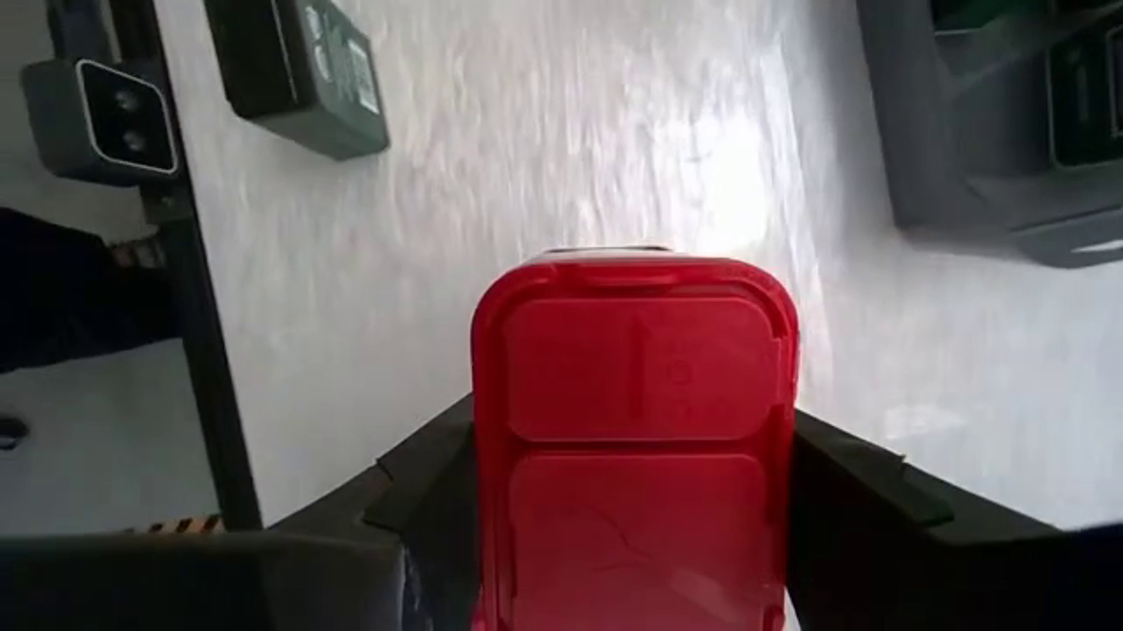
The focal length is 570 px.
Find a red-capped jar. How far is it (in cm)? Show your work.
Pixel: (636, 446)
Edge pixels: (476, 441), (792, 441)
Size in the image = 792 - 476 = 316 px
Physical size ≈ 4.6 cm
Distance = focal length · physical size / size in the image = 570 · 4.6 / 316 = 8.3 cm
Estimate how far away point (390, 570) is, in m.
0.057
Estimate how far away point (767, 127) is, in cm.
27.3
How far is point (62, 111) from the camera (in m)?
0.234
